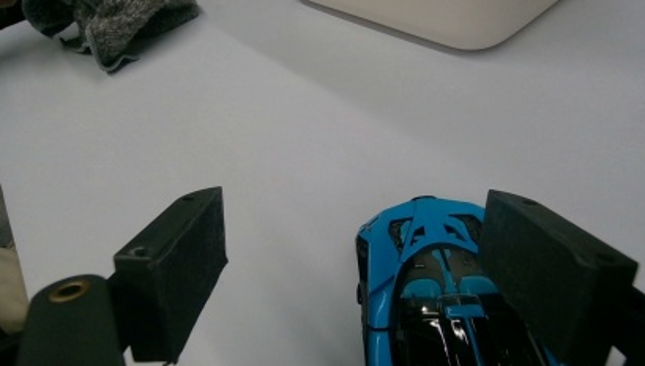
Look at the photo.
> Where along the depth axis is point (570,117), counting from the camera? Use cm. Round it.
20 centimetres
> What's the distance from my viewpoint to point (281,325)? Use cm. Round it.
15 centimetres
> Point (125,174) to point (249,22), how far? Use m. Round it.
0.21 metres
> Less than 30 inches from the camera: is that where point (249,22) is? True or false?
True
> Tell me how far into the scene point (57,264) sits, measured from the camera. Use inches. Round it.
7 inches
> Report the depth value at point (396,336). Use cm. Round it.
11 centimetres
